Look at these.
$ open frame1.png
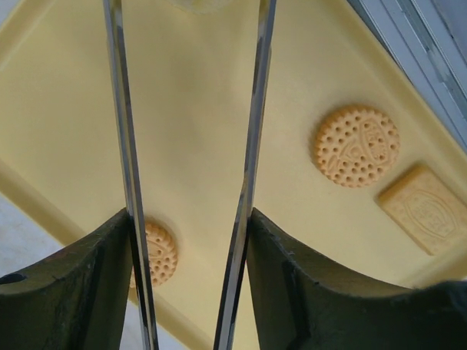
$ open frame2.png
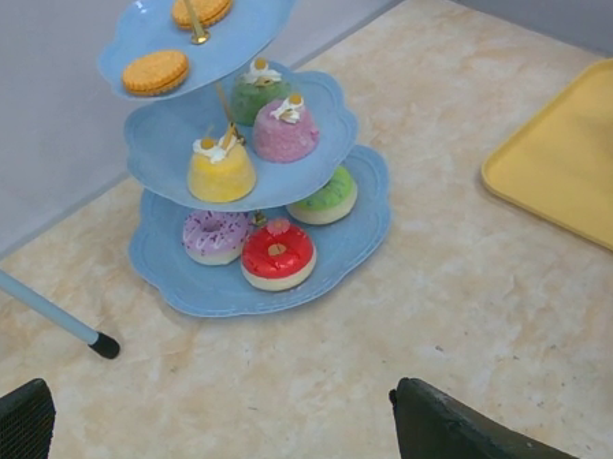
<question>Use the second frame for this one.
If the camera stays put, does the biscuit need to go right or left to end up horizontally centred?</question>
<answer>right</answer>
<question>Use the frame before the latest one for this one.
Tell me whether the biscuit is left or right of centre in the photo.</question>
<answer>right</answer>
